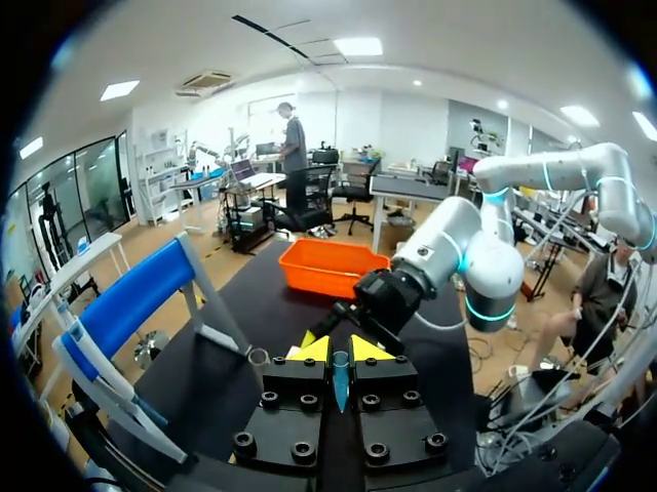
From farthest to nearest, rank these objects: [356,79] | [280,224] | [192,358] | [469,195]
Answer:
[469,195]
[356,79]
[280,224]
[192,358]

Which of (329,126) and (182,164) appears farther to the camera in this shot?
(329,126)

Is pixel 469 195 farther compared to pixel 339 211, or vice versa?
pixel 469 195

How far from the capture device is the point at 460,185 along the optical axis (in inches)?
161.73

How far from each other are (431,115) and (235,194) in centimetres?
456.5

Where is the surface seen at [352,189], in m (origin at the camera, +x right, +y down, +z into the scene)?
(0.168, -0.864, 2.681)

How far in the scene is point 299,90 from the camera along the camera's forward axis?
13.262 feet

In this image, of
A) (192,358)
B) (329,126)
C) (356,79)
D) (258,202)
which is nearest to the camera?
(192,358)

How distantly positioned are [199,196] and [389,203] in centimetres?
421.2

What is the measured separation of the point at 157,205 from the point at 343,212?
3.64 meters

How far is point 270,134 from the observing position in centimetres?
497.7

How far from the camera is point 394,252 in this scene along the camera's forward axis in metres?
2.37

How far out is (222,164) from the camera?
7.468ft

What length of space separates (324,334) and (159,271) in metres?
0.27

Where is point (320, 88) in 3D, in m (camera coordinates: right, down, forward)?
(-0.435, -3.940, 3.964)

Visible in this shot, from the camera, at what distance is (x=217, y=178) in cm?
258.2

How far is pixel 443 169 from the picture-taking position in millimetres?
4027

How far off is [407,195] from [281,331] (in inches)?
61.01

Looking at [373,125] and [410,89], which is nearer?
[410,89]

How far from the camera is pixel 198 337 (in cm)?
42.0

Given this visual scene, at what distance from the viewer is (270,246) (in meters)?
0.81

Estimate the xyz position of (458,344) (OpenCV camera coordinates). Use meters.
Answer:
(0.285, 0.211, 0.437)

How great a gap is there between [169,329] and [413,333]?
1725 mm
